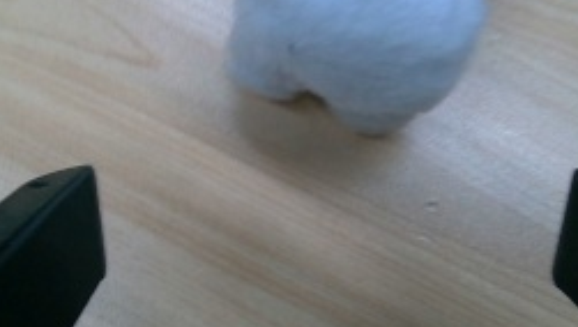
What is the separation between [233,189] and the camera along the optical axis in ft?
0.434

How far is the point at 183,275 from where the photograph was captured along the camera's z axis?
0.418 ft

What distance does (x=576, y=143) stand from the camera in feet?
0.444

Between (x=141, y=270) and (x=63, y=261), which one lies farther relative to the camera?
(x=141, y=270)

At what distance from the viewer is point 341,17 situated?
0.297ft

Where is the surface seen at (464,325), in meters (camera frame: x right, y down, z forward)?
(0.044, 0.041, 0.125)

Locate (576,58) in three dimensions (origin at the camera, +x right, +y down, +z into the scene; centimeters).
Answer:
(8.1, -2.9, 14.1)

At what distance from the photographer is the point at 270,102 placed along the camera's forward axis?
13.8 centimetres

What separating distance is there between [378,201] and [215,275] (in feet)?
0.153

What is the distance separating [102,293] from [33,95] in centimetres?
5.9

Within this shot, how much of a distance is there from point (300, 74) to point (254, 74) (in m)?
0.018

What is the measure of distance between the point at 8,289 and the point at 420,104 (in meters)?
0.081

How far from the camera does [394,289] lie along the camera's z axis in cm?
12.7

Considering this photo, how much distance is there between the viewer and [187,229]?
13.0 centimetres

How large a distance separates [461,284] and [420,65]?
0.061 metres

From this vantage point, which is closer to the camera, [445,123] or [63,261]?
[63,261]

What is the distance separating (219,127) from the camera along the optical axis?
0.136 m

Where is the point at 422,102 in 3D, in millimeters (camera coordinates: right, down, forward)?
(28, -13, 105)

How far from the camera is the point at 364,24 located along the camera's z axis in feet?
0.298

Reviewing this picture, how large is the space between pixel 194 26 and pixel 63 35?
0.038 meters

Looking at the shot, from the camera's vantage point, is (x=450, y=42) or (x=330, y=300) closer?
(x=450, y=42)
